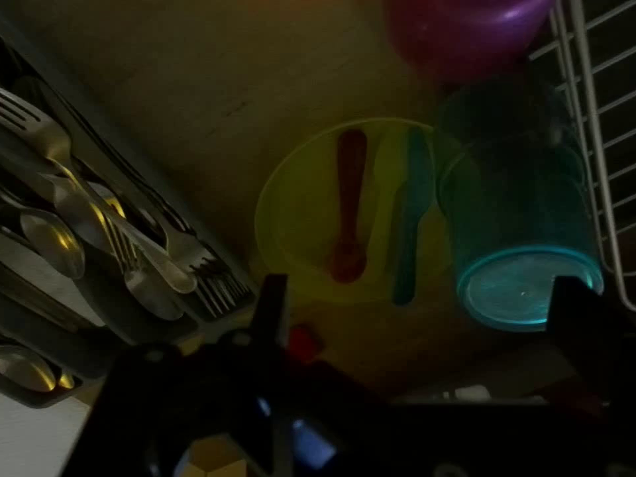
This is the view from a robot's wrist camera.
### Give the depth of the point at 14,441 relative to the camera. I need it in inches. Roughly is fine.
52in

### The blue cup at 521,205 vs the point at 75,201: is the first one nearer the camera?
Yes

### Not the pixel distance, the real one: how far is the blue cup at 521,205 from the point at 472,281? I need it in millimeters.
43mm

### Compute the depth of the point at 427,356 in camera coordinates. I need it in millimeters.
552mm

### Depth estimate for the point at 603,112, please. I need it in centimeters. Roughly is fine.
32cm

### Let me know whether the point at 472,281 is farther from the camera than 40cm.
No

